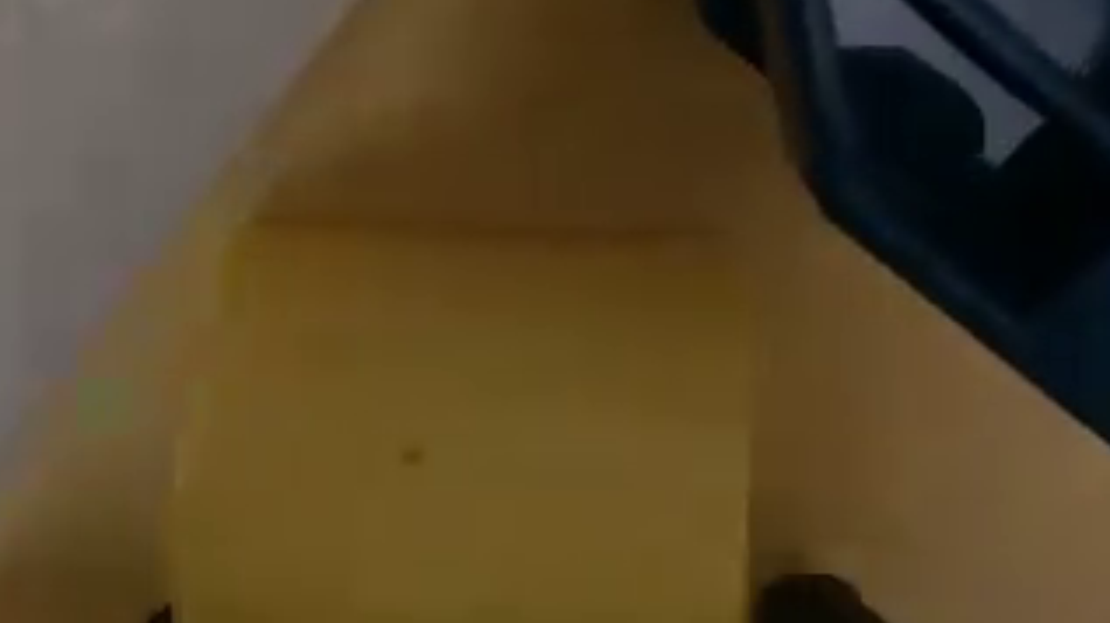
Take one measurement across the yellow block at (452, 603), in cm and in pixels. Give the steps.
Physical span ≈ 3.1 cm
Edge pixels: (175, 613), (749, 593)
Apparent span = sqrt((749 - 175)^2 + (613 - 593)^2) = 574 px
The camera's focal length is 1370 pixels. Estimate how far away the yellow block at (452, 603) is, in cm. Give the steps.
Distance from the camera = focal length * physical span / apparent span = 1370 * 3.1 / 574 = 7.4 cm
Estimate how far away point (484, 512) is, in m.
0.074
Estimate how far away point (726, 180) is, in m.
0.085
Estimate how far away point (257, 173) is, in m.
0.088
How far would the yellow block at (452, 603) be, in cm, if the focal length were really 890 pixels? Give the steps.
Distance from the camera = focal length * physical span / apparent span = 890 * 3.1 / 574 = 4.8 cm
